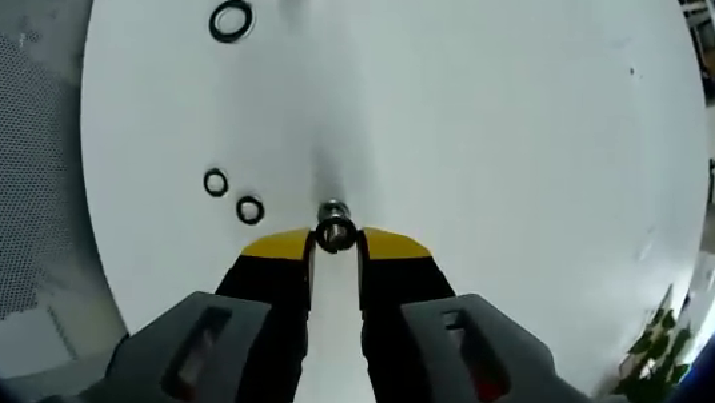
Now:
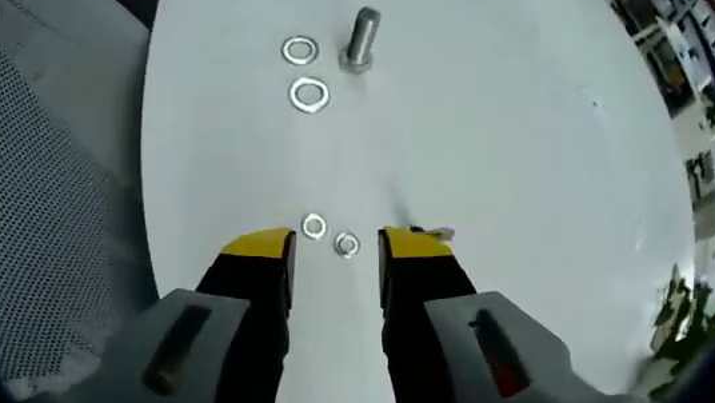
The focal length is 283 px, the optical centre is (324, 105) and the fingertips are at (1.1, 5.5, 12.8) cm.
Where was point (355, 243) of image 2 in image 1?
[260, 207]
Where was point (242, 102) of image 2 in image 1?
[163, 34]
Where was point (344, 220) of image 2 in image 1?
[251, 181]
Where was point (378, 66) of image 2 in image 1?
out of view
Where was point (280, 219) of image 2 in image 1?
[186, 176]
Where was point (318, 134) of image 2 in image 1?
[235, 69]
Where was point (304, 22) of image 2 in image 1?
out of view
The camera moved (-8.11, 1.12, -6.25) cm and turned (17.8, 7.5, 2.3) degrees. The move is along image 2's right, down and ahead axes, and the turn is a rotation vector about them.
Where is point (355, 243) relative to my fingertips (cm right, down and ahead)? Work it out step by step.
Same point in image 1: (260, 207)
Lens distortion: small
Without the rotation = (260, 207) rotated by (-17.8, -7.5, -2.3) degrees = (210, 335)
Disparity in x = 210 - 355 = -145 px
Pixels from centre = 210 - 324 = -114 px
Depth = (focal length * move right - pixels from centre * move ahead) / disparity = (283 * (-8.11) - (-114) * (-6.25)) / (-145) = (-2295.13 - 712.5) / (-145) = -3007.63 / (-145) = 20.7 cm
Right of the camera ~ 2.5 cm
Down from the camera ~ 11.0 cm
From the fingertips = (right, down, depth) - fingertips = (2.5, 11.0, 20.7) - (1.1, 5.5, 12.8) = (1.4, 5.5, 7.9) cm
Would the fingertips close on that exact spot? no
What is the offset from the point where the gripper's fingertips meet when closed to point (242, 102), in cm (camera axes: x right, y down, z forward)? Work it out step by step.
Same point in image 1: (163, 34)
Lens distortion: too large to triangulate
Depth by eye ~ 24.6 cm
Right of the camera ~ -7.4 cm
Down from the camera ~ -0.3 cm
From the fingertips = (right, down, depth) - fingertips = (-7.4, -0.3, 24.6) - (1.1, 5.5, 12.8) = (-8.5, -5.8, 11.8) cm
Would the fingertips close on that exact spot? no
